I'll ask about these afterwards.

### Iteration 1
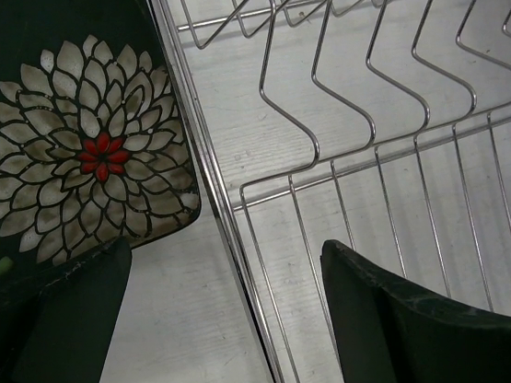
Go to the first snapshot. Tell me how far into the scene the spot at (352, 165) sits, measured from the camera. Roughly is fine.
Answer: Roughly 265 mm

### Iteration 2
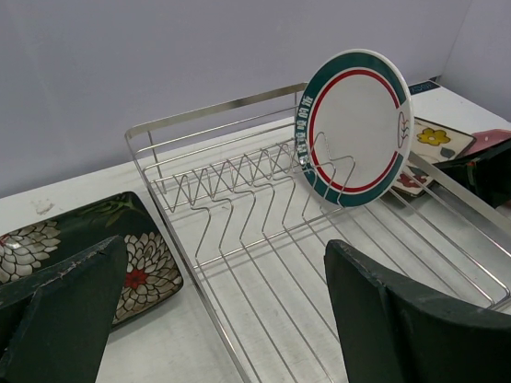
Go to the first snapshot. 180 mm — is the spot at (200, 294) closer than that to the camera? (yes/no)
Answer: No

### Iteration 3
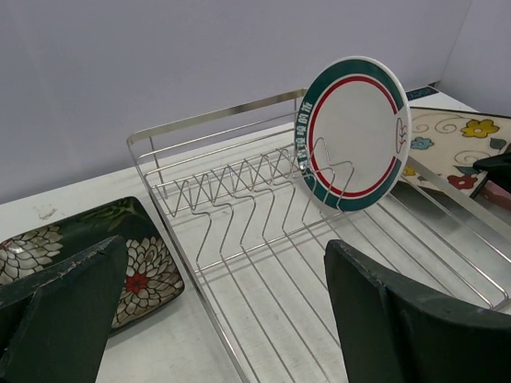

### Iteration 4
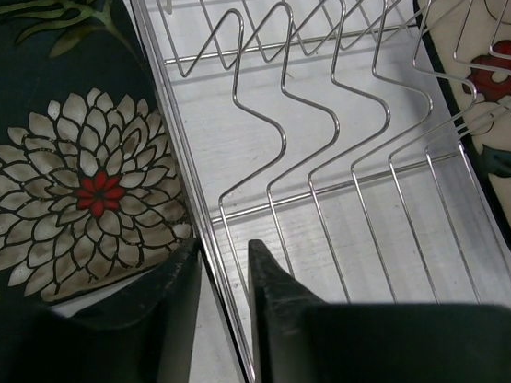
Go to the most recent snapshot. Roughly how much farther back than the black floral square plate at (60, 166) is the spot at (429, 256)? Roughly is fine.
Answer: Roughly 52 mm

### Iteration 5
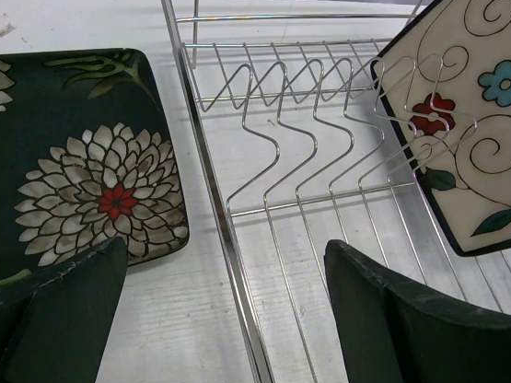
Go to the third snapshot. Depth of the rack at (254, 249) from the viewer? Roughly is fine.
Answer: Roughly 484 mm
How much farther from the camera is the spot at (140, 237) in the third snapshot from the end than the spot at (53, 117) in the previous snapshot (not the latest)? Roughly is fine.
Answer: 251 mm
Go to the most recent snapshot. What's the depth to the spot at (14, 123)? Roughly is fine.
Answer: Roughly 282 mm
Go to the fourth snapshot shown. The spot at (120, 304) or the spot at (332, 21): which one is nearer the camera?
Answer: The spot at (120, 304)
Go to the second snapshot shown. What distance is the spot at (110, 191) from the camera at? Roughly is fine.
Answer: Roughly 549 mm
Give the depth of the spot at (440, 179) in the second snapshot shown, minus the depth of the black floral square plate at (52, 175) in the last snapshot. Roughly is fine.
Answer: 146 mm
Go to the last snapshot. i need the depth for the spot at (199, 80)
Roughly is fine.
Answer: Roughly 357 mm
